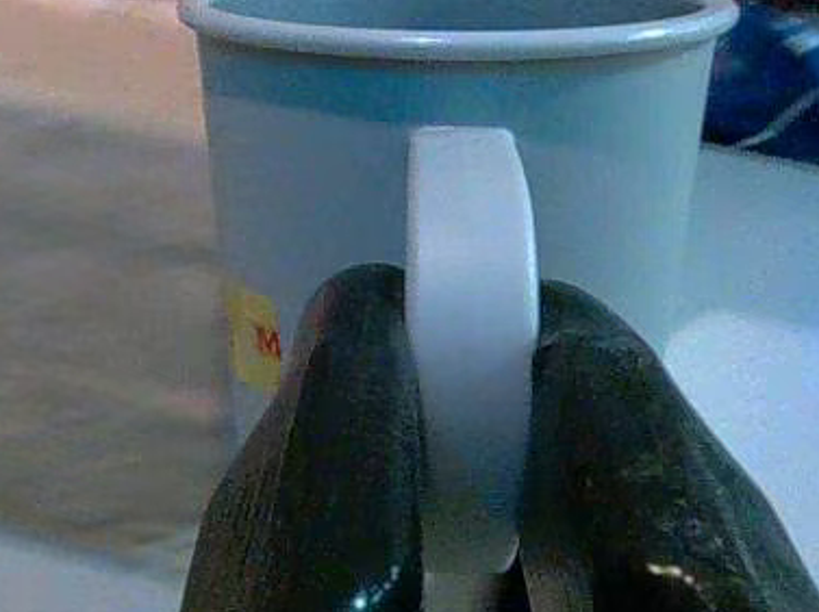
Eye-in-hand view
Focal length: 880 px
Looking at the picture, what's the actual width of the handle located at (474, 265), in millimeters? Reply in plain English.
Width-wise, the handle located at (474, 265) comes in at 10 millimeters.
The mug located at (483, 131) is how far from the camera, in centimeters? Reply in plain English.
In this image, the depth of the mug located at (483, 131) is roughly 10 centimeters.
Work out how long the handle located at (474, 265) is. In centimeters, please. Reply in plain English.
Based on the photo, the length of the handle located at (474, 265) is estimated at 5 centimeters.
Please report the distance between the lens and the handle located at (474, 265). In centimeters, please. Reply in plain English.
The distance from the camera to the handle located at (474, 265) is 8 centimeters.
